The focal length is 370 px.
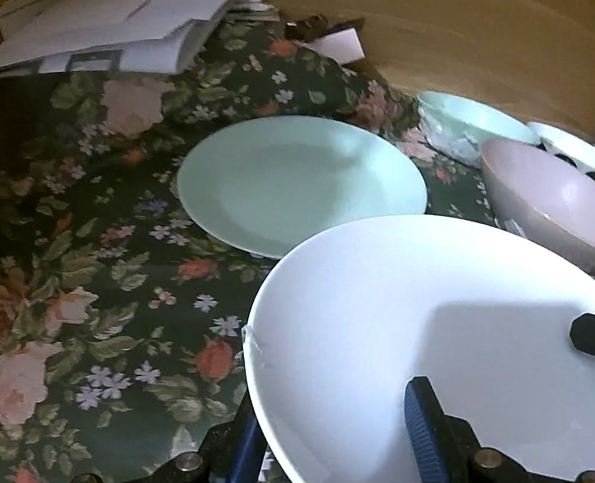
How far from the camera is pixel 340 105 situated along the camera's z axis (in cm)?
33.5

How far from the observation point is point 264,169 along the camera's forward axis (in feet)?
0.988

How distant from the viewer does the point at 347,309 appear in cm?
14.7

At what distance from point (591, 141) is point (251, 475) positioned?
2.099 ft

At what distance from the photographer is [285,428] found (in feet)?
0.309

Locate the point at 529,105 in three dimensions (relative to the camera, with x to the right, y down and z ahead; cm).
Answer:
(31.4, -20.7, 41.9)

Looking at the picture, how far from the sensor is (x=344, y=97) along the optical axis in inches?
13.06

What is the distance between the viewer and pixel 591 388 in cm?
12.1

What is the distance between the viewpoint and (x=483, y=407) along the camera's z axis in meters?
0.120

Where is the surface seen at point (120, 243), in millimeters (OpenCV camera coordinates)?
(-119, -2, 227)

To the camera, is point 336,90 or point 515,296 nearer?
point 515,296

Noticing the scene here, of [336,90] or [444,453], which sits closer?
[444,453]

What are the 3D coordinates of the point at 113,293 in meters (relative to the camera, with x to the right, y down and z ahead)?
(-0.109, 0.027, 0.197)

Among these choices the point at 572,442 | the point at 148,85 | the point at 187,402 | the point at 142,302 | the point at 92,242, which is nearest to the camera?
the point at 572,442

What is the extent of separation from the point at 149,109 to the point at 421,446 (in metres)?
0.296

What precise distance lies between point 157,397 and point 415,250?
143mm

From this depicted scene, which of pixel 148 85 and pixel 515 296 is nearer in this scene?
pixel 515 296

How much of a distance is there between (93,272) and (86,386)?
8.0cm

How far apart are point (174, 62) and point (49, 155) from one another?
160mm

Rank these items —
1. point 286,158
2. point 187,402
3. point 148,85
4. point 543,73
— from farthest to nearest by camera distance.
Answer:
point 543,73 → point 286,158 → point 148,85 → point 187,402

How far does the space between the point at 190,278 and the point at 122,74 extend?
0.179 metres

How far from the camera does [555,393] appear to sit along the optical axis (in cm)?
12.3

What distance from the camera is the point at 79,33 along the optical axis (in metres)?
0.200
